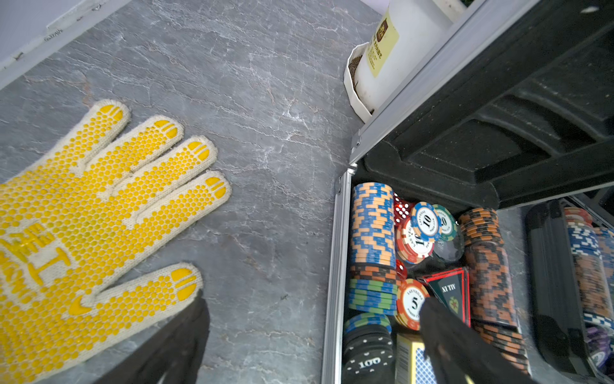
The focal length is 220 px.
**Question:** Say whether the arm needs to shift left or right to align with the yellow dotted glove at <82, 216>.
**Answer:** left

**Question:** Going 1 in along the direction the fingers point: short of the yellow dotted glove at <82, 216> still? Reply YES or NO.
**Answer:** YES

